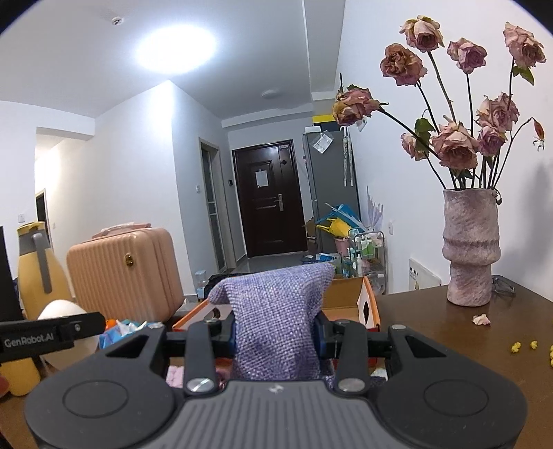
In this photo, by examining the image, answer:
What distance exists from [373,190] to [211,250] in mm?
2287

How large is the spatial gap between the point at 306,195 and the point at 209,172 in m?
1.796

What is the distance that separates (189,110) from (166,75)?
2.323 ft

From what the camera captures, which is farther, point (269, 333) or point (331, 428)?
point (269, 333)

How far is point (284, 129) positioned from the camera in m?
4.375

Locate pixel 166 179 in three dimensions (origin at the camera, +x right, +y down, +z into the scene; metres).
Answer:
(-1.247, -0.793, 2.638)

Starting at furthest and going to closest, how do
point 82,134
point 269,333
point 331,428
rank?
point 82,134 > point 269,333 > point 331,428

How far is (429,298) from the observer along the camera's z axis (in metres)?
0.502

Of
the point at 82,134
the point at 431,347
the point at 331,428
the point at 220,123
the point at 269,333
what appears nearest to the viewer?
the point at 331,428

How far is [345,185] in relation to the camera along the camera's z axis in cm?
286.9

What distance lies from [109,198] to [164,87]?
1.568m

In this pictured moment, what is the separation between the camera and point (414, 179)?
45.64 inches

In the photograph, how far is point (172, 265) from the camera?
60.5 centimetres

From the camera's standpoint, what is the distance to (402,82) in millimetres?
315

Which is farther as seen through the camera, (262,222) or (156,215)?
(262,222)

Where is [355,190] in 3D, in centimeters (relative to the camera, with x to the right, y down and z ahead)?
(91.3, -68.4, 286.0)

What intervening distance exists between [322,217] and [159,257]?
256.4 cm

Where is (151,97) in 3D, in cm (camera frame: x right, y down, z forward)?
(-154.8, -186.8, 248.1)

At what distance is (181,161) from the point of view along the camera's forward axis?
278.9 cm

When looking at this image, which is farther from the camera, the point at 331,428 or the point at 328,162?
the point at 328,162

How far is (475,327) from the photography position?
342 mm

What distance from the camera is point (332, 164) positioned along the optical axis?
2.837 meters

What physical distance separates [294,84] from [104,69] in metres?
2.590
